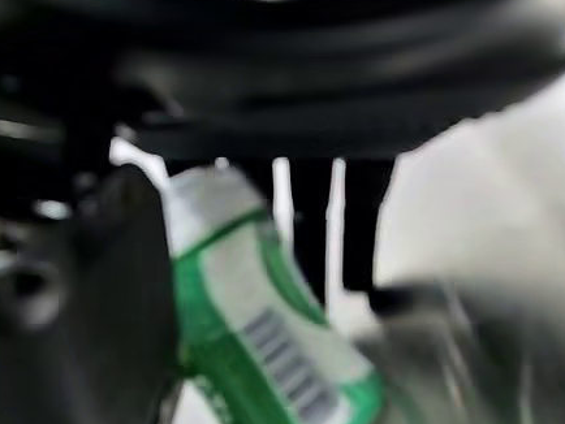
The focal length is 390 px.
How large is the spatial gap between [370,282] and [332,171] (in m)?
0.04

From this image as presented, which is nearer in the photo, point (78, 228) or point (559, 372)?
point (78, 228)

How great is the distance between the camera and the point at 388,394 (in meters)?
0.12

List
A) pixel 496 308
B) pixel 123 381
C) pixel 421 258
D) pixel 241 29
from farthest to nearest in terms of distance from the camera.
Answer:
pixel 421 258
pixel 496 308
pixel 123 381
pixel 241 29

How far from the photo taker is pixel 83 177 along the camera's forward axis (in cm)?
6.3

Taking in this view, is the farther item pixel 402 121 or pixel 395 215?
pixel 395 215

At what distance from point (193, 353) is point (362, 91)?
0.213ft

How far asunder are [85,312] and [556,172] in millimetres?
111

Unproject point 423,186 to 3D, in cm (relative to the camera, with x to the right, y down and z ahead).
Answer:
(5.5, -1.0, 15.1)

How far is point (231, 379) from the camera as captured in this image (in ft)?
0.29

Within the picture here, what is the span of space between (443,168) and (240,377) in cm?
10.9

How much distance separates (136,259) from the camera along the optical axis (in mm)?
72

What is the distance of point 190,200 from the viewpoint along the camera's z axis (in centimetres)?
9.8

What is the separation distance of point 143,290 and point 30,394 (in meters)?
0.02

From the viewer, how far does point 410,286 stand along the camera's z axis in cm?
12.4

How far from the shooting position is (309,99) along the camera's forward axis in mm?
64

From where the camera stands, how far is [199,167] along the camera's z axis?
0.10 meters

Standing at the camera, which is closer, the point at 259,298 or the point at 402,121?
the point at 402,121

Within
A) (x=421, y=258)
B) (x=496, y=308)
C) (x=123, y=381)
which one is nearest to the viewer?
(x=123, y=381)

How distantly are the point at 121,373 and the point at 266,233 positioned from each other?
0.153 feet

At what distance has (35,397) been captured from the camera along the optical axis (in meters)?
0.07

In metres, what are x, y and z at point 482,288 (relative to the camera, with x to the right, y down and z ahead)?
(0.053, 0.020, 0.099)

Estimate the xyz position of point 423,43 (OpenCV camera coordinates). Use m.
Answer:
(0.020, -0.023, 0.055)
